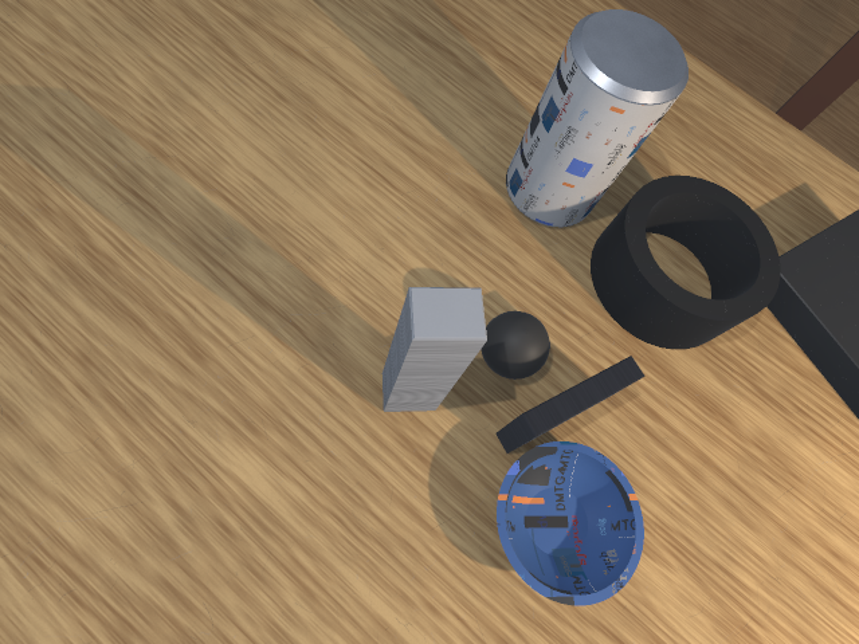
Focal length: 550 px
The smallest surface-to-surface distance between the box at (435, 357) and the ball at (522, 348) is 0.028 m.
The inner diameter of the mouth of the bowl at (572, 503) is 0.071 m.
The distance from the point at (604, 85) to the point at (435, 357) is 0.164 m.
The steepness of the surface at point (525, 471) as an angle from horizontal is 51°.
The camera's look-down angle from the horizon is 65°.
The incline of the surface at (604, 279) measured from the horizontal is 90°.
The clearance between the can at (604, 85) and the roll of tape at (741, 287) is 0.015 m.
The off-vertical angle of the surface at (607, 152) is 0°.
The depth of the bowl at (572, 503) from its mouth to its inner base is 0.019 m.
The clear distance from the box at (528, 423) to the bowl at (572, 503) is 0.004 m.
